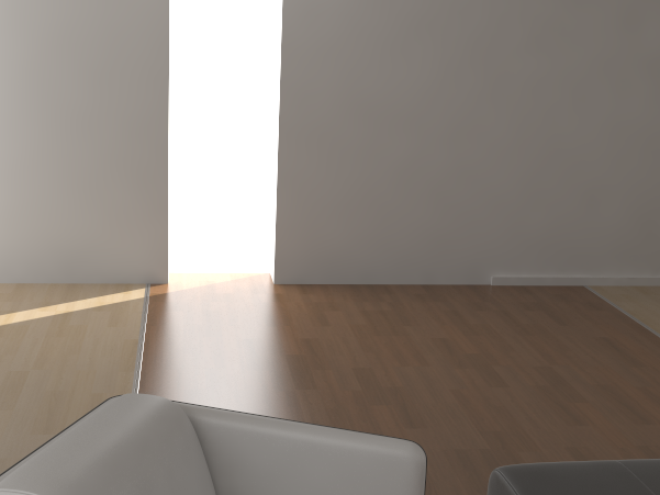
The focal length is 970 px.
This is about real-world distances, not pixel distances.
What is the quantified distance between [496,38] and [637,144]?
1235 millimetres

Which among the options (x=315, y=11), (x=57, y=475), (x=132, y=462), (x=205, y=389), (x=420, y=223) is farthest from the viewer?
(x=420, y=223)

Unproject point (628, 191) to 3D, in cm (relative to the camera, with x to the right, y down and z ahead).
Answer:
(204, -38, 672)

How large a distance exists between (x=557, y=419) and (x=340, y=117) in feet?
8.68

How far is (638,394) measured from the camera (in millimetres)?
4815

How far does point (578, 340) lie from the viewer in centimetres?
560

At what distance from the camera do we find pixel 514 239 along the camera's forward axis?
6.68 metres

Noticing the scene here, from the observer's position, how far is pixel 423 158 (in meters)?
6.46

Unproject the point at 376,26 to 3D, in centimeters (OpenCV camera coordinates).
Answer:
(29, -140, 621)

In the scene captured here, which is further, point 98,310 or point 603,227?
point 603,227

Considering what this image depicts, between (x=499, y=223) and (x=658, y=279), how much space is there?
4.08 feet

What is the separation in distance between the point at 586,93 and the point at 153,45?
2.86 m

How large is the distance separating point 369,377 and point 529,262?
2.27m

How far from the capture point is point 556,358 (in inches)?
208

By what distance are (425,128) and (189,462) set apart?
4.18 metres

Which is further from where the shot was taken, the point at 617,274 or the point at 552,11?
the point at 617,274

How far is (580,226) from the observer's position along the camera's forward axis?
673cm

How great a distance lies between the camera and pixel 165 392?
456 centimetres

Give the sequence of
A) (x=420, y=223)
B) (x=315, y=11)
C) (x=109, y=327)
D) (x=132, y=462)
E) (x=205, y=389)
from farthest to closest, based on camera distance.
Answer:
(x=420, y=223) > (x=315, y=11) > (x=109, y=327) > (x=205, y=389) > (x=132, y=462)

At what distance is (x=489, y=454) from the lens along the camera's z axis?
4.05m

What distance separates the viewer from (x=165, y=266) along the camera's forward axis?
637 cm

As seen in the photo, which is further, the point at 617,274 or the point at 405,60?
the point at 617,274

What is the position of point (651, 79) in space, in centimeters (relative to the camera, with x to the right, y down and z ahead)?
(215, -112, 656)
